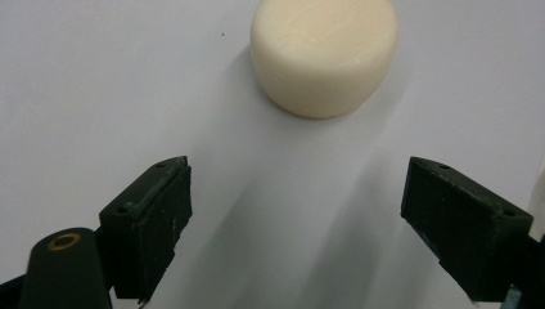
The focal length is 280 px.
(1) How far does the camera sit from the soap near column 324, row 54 in cm? Answer in JSON.
Solution: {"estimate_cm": 11.0}
(2) what depth is pixel column 365, row 182 at
Use cm. Answer in JSON.
Solution: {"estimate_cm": 12.4}
(3) What's the z-distance of pixel column 330, row 251 from the camera in cm? Answer in JSON.
Solution: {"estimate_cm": 11.3}
